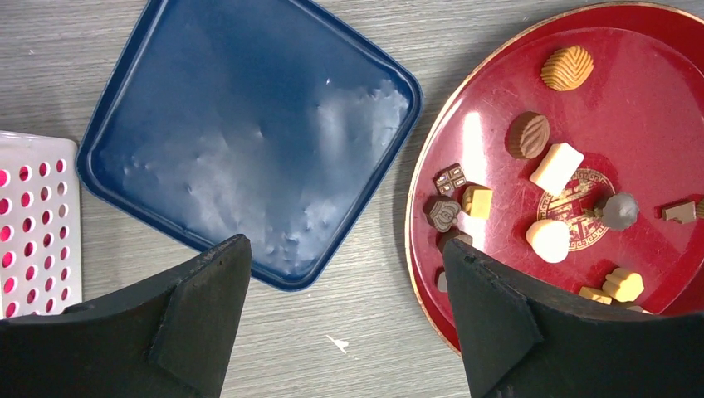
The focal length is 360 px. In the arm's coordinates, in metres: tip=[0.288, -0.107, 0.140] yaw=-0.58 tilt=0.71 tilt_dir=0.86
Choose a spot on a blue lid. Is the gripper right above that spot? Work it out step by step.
Blue lid: at (257, 109)
Going straight down, the gripper lands at: (329, 196)
Error right in the picture ≈ -0.051 m
Error up in the picture ≈ 0.063 m
Picture right, in the arm's axes = (cos(yaw), sin(yaw)) = (cos(-0.58), sin(-0.58)) = (0.836, -0.548)
Picture up, in the arm's axes = (-sin(yaw), cos(yaw)) = (0.548, 0.836)
Move = error right × picture right + error up × picture up = -0.051 × (0.836, -0.548) + 0.063 × (0.548, 0.836) = (-0.008, 0.081) m
Goal = tip + move = (0.288, -0.107) + (-0.008, 0.081) = (0.280, -0.026) m
Length of the move = √((-0.008)² + 0.081²) = 0.081 m
Lined up (within 0.02 m)? 0.081 ≥ 0.02, so no
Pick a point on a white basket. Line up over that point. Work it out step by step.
White basket: at (40, 199)
Going straight down, the gripper lands at: (329, 196)
Error right in the picture ≈ -0.174 m
Error up in the picture ≈ 0.008 m
Picture right, in the arm's axes = (cos(yaw), sin(yaw)) = (cos(-0.58), sin(-0.58)) = (0.836, -0.548)
Picture up, in the arm's axes = (-sin(yaw), cos(yaw)) = (0.548, 0.836)
Move = error right × picture right + error up × picture up = -0.174 × (0.836, -0.548) + 0.008 × (0.548, 0.836) = (-0.141, 0.102) m
Goal = tip + move = (0.288, -0.107) + (-0.141, 0.102) = (0.147, -0.005) m
Length of the move = √((-0.141)² + 0.102²) = 0.174 m
Lined up already (within 0.02 m)? 0.174 ≥ 0.02, so no
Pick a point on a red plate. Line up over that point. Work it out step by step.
Red plate: at (629, 119)
Going straight down, the gripper lands at: (329, 196)
Error right in the picture ≈ 0.238 m
Error up in the picture ≈ 0.059 m
Picture right, in the arm's axes = (cos(yaw), sin(yaw)) = (cos(-0.58), sin(-0.58)) = (0.836, -0.548)
Picture up, in the arm's axes = (-sin(yaw), cos(yaw)) = (0.548, 0.836)
Move = error right × picture right + error up × picture up = 0.238 × (0.836, -0.548) + 0.059 × (0.548, 0.836) = (0.231, -0.081) m
Goal = tip + move = (0.288, -0.107) + (0.231, -0.081) = (0.519, -0.188) m
Length of the move = √(0.231² + (-0.081)²) = 0.245 m
Lined up already (within 0.02 m)? 0.245 ≥ 0.02, so no
